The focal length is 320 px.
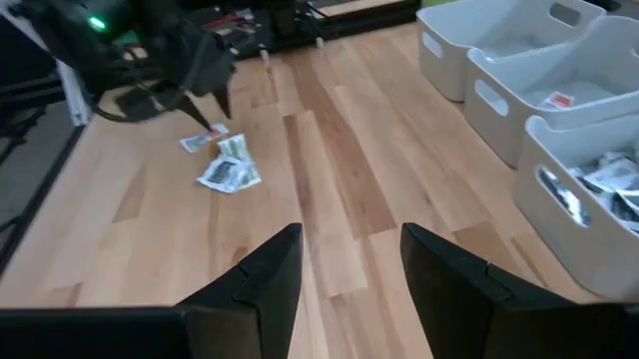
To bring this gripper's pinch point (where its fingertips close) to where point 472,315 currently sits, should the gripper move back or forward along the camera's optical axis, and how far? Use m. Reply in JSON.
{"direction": "back", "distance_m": 0.045}

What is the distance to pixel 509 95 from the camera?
11.88 inches

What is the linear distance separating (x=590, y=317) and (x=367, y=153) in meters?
0.353

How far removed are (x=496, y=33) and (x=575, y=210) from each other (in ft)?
1.237

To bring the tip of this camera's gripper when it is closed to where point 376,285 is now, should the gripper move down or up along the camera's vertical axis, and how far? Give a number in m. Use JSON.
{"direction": "down", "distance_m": 0.071}

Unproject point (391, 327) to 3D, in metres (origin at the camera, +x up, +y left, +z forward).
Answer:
(-0.113, -0.050, 0.247)

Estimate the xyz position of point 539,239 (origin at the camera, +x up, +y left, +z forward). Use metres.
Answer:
(-0.053, -0.186, 0.281)

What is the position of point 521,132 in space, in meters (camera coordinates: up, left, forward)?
(0.045, -0.183, 0.303)

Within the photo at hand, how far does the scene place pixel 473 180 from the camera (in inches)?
13.25

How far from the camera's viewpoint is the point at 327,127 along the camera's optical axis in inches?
17.14

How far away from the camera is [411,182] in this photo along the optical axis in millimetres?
347

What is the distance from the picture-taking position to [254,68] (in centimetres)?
58.7

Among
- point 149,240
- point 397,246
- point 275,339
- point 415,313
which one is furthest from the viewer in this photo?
point 149,240

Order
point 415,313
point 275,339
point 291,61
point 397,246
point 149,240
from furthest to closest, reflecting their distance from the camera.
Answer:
1. point 291,61
2. point 149,240
3. point 397,246
4. point 415,313
5. point 275,339

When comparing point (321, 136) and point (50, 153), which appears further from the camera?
point (50, 153)

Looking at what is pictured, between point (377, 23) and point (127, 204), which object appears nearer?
point (127, 204)

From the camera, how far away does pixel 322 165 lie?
385 millimetres

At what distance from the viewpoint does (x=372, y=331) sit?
0.247 metres

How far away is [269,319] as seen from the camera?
6.5cm

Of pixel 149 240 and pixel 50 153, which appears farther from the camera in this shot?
pixel 50 153

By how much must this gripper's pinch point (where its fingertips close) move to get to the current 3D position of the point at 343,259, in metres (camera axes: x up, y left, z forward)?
(-0.054, -0.005, 0.184)

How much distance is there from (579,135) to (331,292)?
0.870ft

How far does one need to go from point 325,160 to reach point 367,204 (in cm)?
8.6

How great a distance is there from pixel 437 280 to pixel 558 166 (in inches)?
8.34

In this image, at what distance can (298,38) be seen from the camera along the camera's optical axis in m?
0.610

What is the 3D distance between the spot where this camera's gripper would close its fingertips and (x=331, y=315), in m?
0.176

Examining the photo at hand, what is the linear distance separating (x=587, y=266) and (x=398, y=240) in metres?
0.140
